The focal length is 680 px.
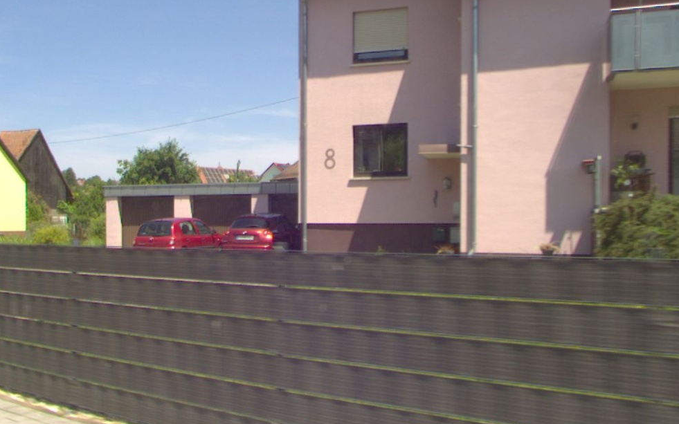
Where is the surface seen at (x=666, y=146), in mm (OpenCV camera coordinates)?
(7060, -1365, 15526)

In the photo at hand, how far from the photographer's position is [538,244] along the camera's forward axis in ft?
49.7

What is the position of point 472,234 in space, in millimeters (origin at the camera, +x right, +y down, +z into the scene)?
(2928, 501, 15457)

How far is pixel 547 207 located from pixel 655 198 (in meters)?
2.63

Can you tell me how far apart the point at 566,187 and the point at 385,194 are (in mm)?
4501

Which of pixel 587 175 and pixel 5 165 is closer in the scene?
pixel 587 175

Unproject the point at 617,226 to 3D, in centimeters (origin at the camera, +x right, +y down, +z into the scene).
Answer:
(509, 27, 1308)

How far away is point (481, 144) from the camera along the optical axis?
610 inches

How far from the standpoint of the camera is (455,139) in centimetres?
1719

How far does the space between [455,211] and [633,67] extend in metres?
5.09

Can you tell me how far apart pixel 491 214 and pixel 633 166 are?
294 centimetres

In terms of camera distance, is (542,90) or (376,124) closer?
(542,90)

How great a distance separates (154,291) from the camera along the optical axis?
4619mm

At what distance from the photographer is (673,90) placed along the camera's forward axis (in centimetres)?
1551

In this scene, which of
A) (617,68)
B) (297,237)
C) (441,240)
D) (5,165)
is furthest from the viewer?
(5,165)

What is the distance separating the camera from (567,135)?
1501cm

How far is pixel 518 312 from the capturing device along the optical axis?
3.38m

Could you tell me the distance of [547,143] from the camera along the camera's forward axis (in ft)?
49.6

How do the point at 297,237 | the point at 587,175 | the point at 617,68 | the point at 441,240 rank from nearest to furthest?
the point at 617,68, the point at 587,175, the point at 441,240, the point at 297,237

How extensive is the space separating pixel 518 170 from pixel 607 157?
176cm

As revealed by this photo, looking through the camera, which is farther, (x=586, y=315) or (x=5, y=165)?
(x=5, y=165)

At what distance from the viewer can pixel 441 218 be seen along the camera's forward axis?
1725 cm

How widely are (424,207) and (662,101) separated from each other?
5.62m
